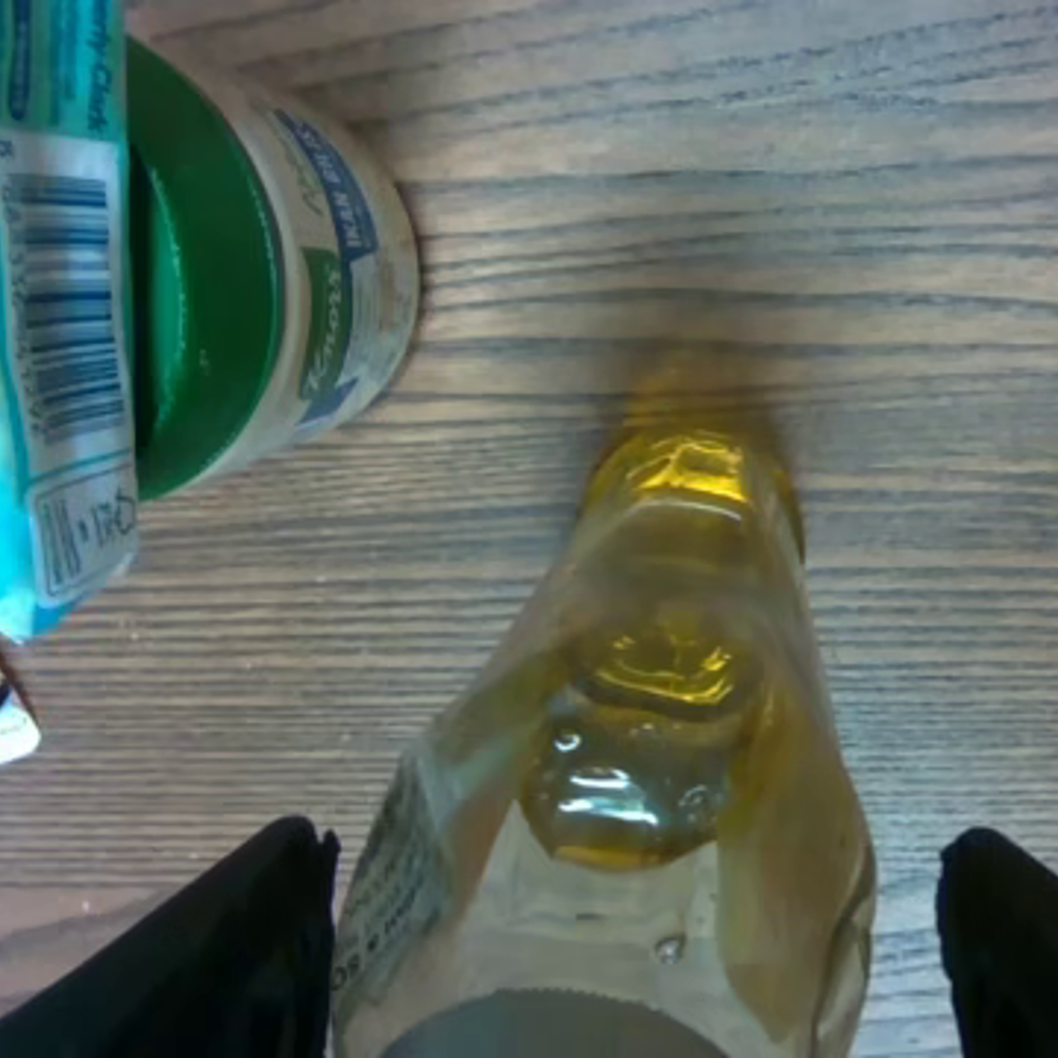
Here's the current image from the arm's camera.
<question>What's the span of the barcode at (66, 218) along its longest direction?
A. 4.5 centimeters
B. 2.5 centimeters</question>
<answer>B</answer>
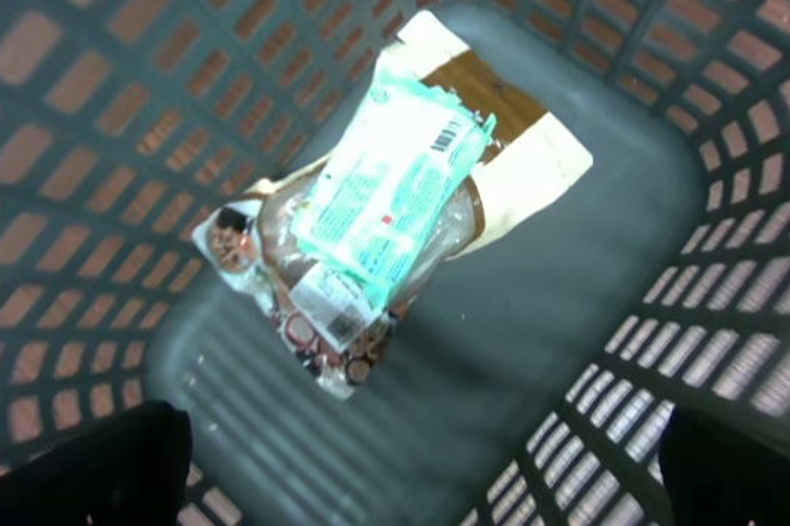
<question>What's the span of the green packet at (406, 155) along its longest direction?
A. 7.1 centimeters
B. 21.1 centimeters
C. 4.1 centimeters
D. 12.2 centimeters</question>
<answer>D</answer>
